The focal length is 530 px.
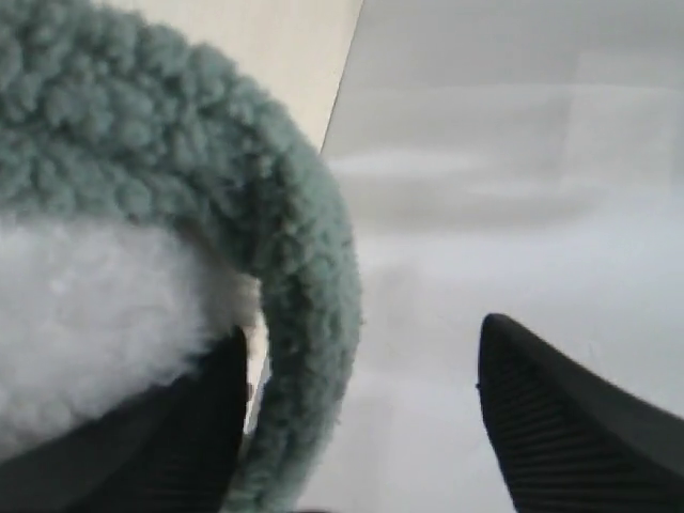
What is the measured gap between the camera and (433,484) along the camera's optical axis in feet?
1.326

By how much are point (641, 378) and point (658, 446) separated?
0.364m

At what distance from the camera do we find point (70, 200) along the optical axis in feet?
0.271

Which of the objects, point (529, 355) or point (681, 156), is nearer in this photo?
point (529, 355)

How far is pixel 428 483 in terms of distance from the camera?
0.406 metres

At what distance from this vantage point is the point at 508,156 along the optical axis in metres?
0.459

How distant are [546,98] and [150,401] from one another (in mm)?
455

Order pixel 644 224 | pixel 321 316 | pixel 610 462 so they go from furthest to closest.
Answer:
pixel 644 224
pixel 321 316
pixel 610 462

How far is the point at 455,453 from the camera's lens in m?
0.405

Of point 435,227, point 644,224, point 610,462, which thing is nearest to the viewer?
point 610,462

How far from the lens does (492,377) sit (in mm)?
109

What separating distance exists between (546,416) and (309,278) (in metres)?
0.044

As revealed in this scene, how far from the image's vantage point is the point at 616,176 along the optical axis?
1.371 ft

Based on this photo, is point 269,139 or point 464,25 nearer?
point 269,139

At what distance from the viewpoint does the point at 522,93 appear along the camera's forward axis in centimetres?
47.1

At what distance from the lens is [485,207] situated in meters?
0.455

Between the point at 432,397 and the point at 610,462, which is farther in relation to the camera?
the point at 432,397

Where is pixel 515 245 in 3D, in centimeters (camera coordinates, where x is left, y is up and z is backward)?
(-14.4, -0.8, -43.6)

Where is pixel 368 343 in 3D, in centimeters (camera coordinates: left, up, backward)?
(-2.4, -9.5, -46.0)

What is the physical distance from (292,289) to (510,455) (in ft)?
0.176

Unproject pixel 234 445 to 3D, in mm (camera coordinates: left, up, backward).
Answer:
(22, -43, -109)

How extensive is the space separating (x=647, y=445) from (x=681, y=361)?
36.9 cm

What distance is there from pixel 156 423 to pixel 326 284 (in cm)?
3.4
